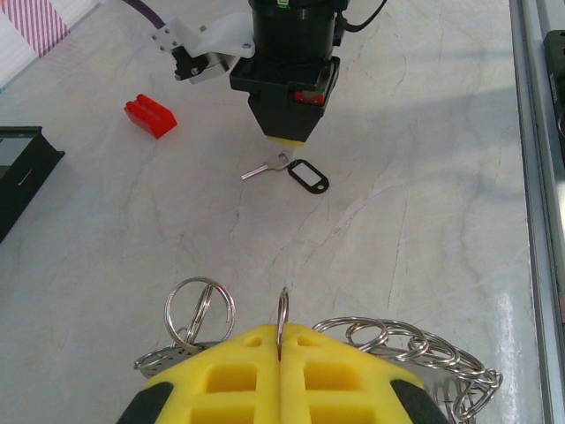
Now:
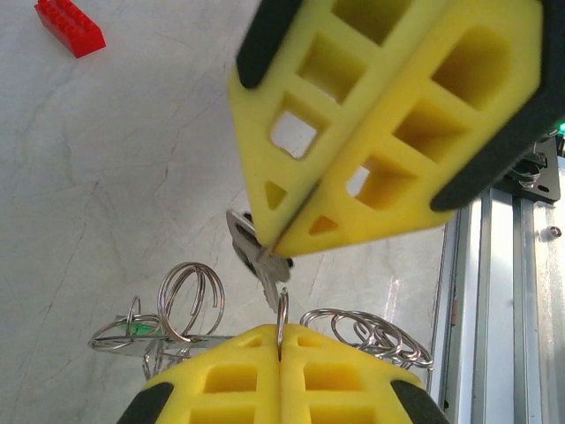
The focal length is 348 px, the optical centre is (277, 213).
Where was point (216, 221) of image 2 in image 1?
[287, 250]
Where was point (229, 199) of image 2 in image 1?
[296, 228]
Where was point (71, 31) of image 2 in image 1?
[150, 119]
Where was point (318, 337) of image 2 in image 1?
on the gripper
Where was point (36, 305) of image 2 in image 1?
[146, 343]
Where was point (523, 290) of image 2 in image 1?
out of view
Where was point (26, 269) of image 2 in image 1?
[136, 315]
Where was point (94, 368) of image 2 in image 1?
hidden
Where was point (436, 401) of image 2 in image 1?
[561, 412]
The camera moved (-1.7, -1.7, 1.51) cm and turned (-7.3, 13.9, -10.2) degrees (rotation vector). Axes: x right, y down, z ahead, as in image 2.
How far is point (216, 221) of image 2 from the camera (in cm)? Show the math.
Match in image 1: (287, 250)
Lens distortion: small
Corrected for the turn = (287, 250) rotated by (7.3, -13.9, 10.2) degrees = (199, 199)
Shift in y = 199 - 221 = -22 px
Pixels from centre = 199 - 213 = -14 px
Depth = (focal length * move down - pixels from centre * move ahead) / shift = (348 * (-1.7) - (-14) * 1.51) / (-22) = (-591.6 - (-21.14)) / (-22) = -570.46 / (-22) = 25.9 cm
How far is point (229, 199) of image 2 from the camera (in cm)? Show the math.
Match in image 1: (296, 228)
Lens distortion: small
Corrected for the turn = (296, 228) rotated by (7.3, -13.9, 10.2) degrees = (212, 179)
Shift in y = 179 - 199 = -20 px
Pixels from centre = 179 - 213 = -34 px
Depth = (focal length * move down - pixels from centre * move ahead) / shift = (348 * (-1.7) - (-34) * 1.51) / (-20) = (-591.6 - (-51.34)) / (-20) = -540.26 / (-20) = 27.0 cm
